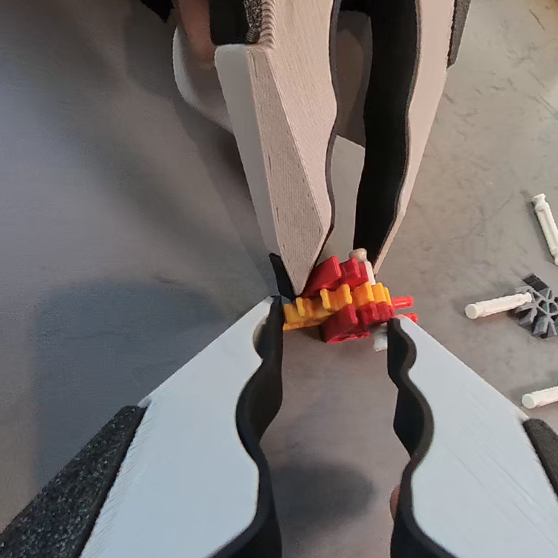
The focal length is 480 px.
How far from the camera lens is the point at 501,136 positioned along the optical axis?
232 mm

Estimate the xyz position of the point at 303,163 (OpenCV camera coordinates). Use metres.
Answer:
(0.007, -0.026, 0.122)

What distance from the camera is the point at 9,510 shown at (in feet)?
0.374

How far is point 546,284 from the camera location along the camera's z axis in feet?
0.652

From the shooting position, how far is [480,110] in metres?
0.234

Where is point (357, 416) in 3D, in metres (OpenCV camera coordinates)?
(0.027, 0.047, 0.152)

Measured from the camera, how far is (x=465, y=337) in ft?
0.593

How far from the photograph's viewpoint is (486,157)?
223 millimetres

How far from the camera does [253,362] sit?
0.107 meters

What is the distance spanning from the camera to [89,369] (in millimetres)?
132

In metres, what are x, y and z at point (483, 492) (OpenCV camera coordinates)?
(0.033, 0.035, 0.069)

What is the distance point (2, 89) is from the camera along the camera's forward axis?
156 mm
